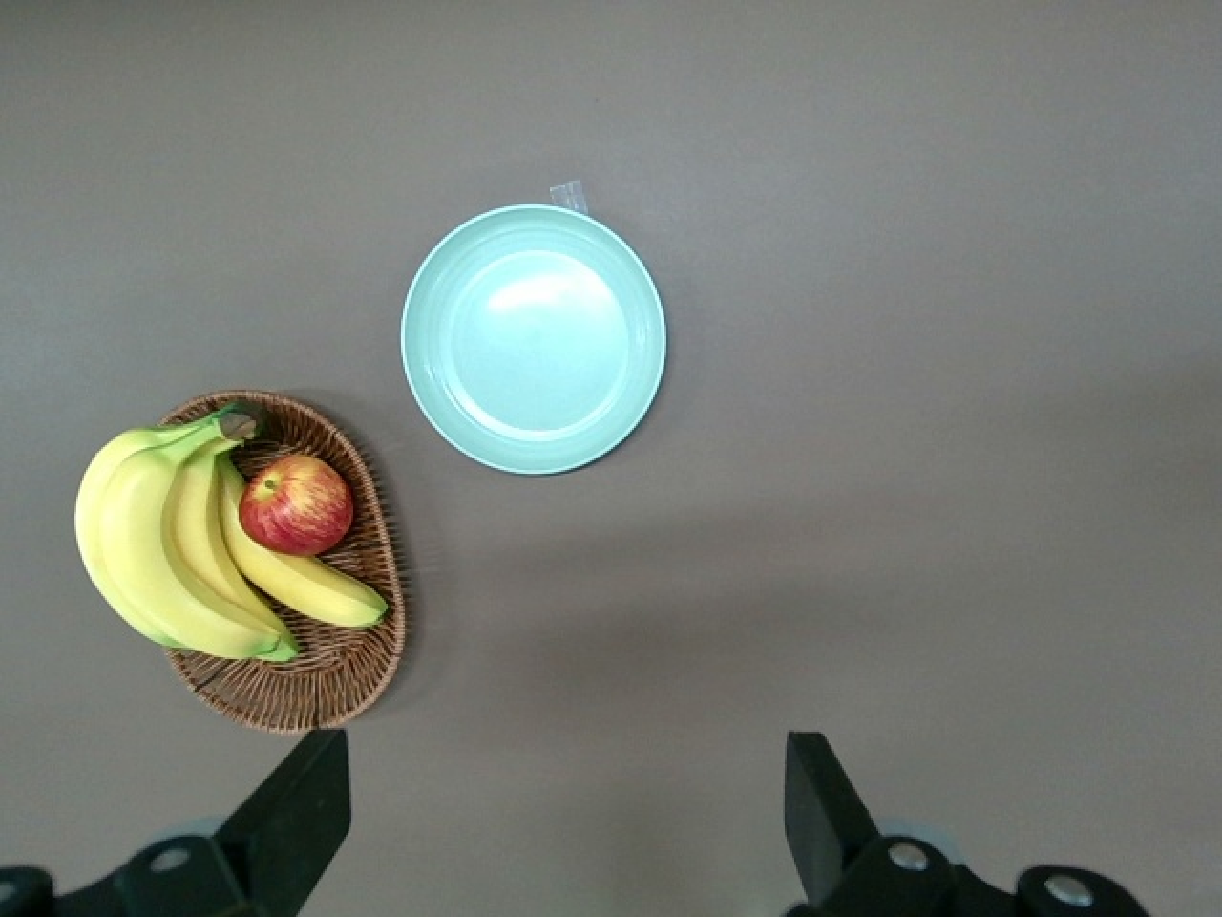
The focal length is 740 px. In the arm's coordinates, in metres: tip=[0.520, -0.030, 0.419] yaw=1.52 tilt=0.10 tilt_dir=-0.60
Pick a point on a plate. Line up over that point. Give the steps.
Plate: at (531, 314)
Going straight down, the gripper lands at: (633, 450)
Error right in the image ≈ -0.076 m
Error up in the image ≈ 0.105 m
Image right, in the arm's axes = (cos(yaw), sin(yaw)) = (cos(1.52), sin(1.52)) = (0.051, 0.999)
Image up, in the arm's axes = (-sin(yaw), cos(yaw)) = (-0.999, 0.051)
Move = error right × image right + error up × image up = -0.076 × (0.051, 0.999) + 0.105 × (-0.999, 0.051) = (-0.109, -0.071) m
Goal = tip + move = (0.520, -0.030) + (-0.109, -0.071) = (0.411, -0.101) m
Length of the move = √((-0.109)² + (-0.071)²) = 0.130 m
Lined up already (within 0.02 m)? 0.130 ≥ 0.02, so no
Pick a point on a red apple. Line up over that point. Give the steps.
Red apple: at (294, 511)
Going straight down, the gripper lands at: (633, 450)
Error right in the image ≈ -0.240 m
Error up in the image ≈ -0.030 m
Image right, in the arm's axes = (cos(yaw), sin(yaw)) = (cos(1.52), sin(1.52)) = (0.051, 0.999)
Image up, in the arm's axes = (-sin(yaw), cos(yaw)) = (-0.999, 0.051)
Move = error right × image right + error up × image up = -0.240 × (0.051, 0.999) + (-0.030) × (-0.999, 0.051) = (0.018, -0.241) m
Goal = tip + move = (0.520, -0.030) + (0.018, -0.241) = (0.538, -0.271) m
Length of the move = √(0.018² + (-0.241)²) = 0.242 m
Lined up already (within 0.02 m)? 0.242 ≥ 0.02, so no
